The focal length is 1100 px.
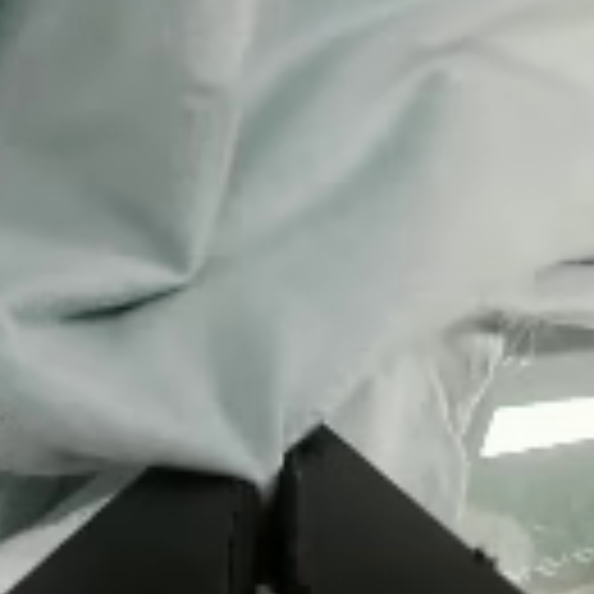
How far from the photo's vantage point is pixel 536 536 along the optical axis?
0.449m

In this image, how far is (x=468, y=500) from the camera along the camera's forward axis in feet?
1.293

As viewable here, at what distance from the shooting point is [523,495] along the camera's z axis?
0.426 metres

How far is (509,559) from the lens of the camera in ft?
1.437

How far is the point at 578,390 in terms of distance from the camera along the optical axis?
0.428 metres

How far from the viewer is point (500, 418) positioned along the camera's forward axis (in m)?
0.390
